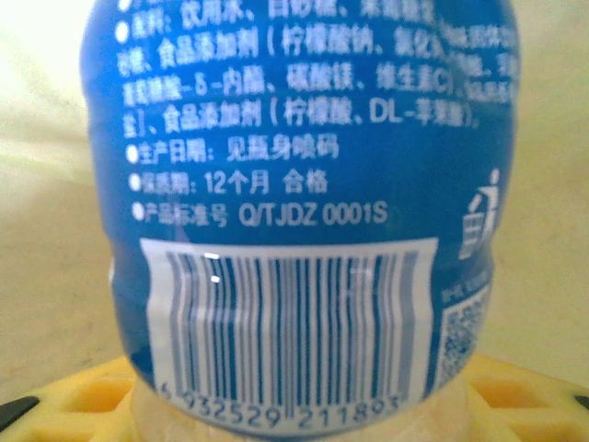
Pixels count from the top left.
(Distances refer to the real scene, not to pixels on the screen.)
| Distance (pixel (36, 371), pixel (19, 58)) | 26.7 cm |
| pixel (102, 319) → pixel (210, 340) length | 29.0 cm |
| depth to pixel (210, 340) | 5.8 cm |
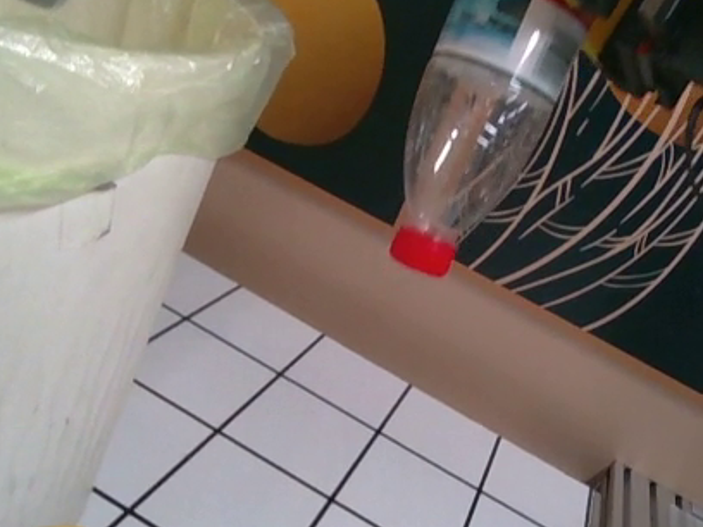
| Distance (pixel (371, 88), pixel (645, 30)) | 41.4 cm |
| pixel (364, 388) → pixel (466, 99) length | 38.7 cm |
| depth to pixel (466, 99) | 29.4 cm |
